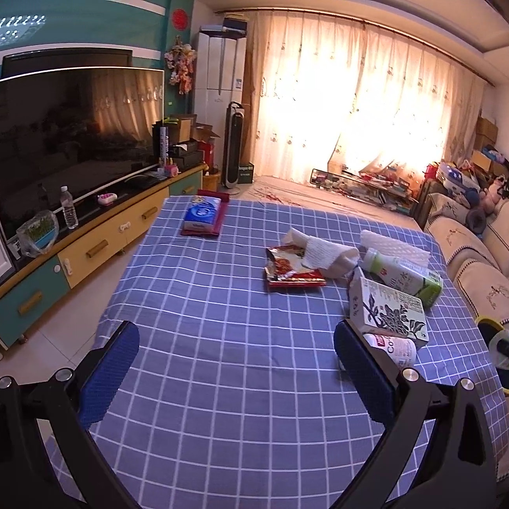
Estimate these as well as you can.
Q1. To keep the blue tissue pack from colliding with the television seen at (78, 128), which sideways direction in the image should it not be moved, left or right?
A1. left

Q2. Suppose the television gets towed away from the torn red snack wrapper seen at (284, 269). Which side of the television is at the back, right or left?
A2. right

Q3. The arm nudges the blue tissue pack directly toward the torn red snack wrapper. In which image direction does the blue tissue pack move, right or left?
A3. right

